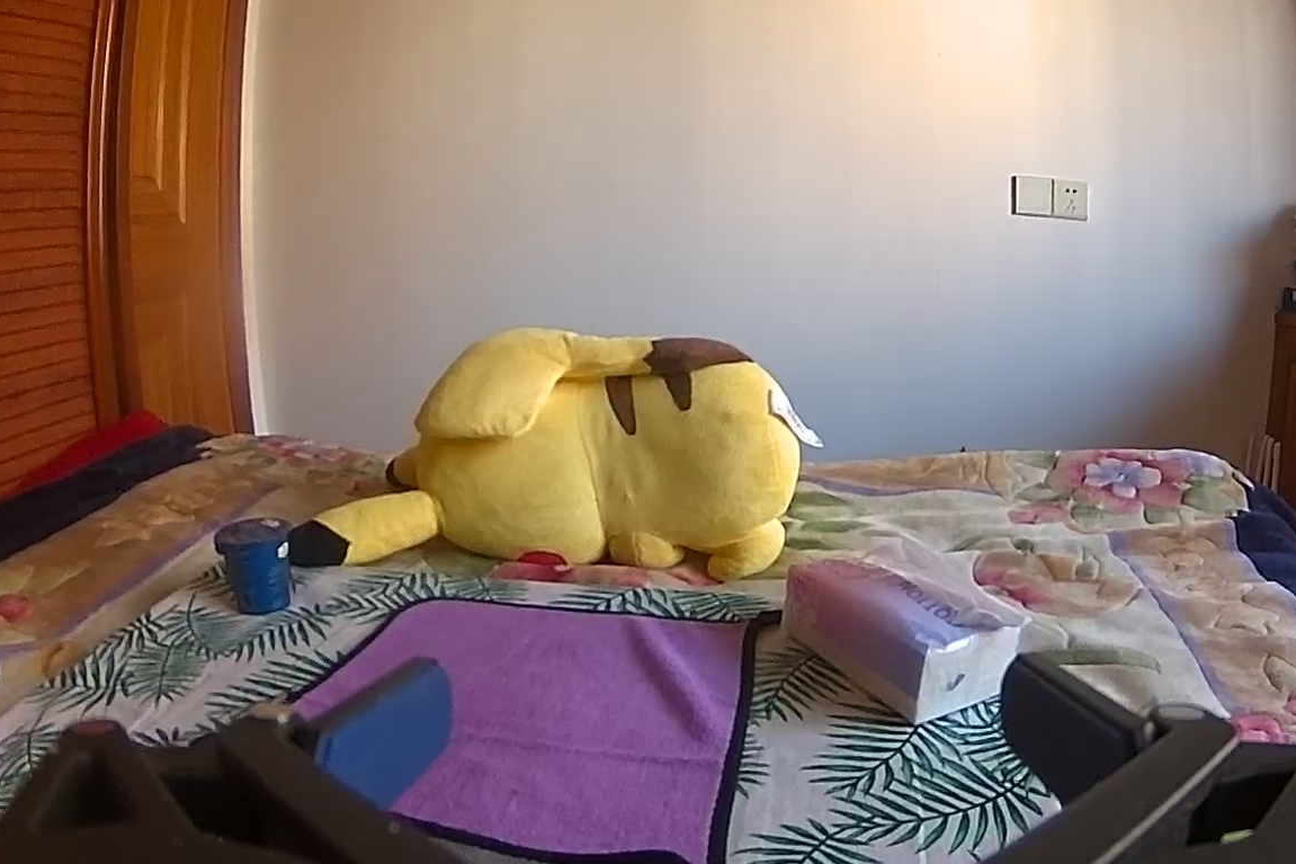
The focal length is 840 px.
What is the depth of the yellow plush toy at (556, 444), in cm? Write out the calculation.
Physical size ≈ 21.3 cm
Opposite edges: (553, 552), (560, 332)
Size in the image = √((560 − 553)² + (552 − 332)²) = 220 px
Depth = focal length × physical size / size in the image = 840 × 21.3 / 220 = 81.3 cm
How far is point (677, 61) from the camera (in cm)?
162.2
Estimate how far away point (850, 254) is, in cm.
169.1
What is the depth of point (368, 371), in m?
1.875
